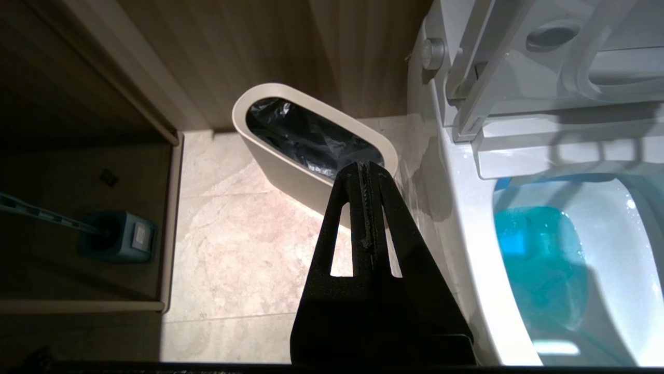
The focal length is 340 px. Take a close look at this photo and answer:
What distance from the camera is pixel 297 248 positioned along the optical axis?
33.79 inches

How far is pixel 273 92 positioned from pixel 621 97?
0.541 meters

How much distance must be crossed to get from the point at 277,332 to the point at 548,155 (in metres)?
0.663

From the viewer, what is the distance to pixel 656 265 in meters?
0.518

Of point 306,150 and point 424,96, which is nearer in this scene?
point 424,96

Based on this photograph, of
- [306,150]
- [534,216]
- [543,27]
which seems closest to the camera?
[543,27]

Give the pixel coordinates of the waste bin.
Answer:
(270, 156)

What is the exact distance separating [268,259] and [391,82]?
52.9 centimetres

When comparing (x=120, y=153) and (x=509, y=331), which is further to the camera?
(x=120, y=153)

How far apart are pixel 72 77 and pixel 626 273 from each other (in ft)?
3.653

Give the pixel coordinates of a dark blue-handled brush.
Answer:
[36,212]

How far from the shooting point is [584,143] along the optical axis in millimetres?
455

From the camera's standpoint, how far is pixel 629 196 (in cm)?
55.1

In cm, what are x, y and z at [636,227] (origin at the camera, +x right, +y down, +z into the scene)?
(49.8, 6.0, 54.4)

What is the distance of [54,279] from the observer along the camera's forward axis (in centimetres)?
86.6

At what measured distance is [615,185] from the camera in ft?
1.835

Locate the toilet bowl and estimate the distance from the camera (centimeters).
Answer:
(467, 217), 44.3 centimeters

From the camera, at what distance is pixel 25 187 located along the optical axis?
95.5 centimetres

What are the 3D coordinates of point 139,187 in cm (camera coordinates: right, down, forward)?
(-53.1, -0.7, 93.1)

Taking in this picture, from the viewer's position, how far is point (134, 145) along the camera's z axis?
97.6 centimetres
